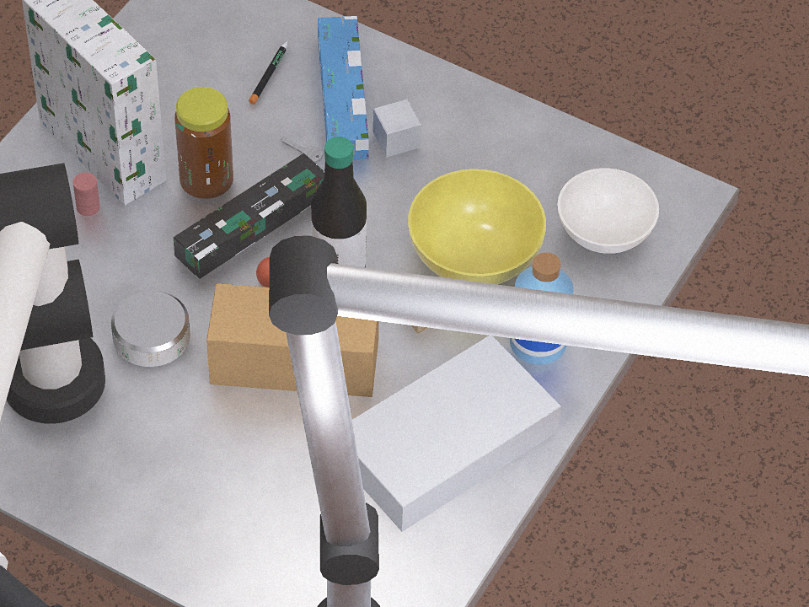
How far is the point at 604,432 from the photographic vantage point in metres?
3.475

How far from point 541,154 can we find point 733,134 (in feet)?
3.428

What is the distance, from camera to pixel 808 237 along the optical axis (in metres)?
3.703

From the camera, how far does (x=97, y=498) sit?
2.546 metres

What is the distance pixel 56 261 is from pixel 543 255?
515 millimetres

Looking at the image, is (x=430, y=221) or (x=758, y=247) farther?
(x=758, y=247)

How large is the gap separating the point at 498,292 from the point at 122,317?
0.771 metres

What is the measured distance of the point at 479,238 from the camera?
2.766 m

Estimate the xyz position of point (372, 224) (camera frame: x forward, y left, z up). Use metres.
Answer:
(2.780, 0.036, 0.090)

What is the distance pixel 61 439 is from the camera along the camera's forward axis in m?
2.590

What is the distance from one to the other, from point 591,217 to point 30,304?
2.330 feet

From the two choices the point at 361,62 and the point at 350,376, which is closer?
the point at 350,376

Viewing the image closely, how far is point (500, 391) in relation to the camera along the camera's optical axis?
8.468ft

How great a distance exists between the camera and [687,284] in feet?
11.949

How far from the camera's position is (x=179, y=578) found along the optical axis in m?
2.489

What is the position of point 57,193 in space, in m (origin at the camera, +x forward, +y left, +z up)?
(2.409, 0.344, 0.109)

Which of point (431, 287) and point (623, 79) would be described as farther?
point (623, 79)
